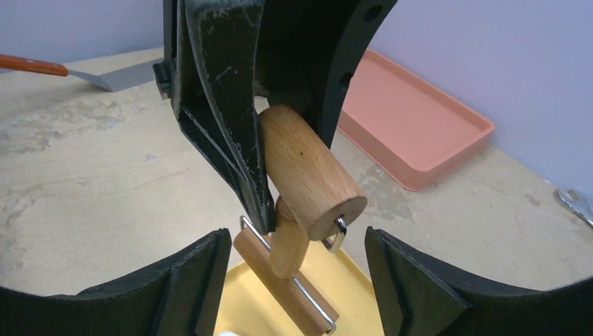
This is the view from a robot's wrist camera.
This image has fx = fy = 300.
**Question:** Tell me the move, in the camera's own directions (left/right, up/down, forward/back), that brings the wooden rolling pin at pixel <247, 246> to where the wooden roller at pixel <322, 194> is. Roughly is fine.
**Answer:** right: 5 cm, up: 5 cm, back: 13 cm

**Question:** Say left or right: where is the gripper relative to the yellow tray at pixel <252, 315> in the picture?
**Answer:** right

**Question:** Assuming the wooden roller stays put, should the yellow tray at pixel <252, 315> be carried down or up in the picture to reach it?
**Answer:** up

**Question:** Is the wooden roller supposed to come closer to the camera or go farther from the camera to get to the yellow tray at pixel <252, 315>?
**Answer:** farther

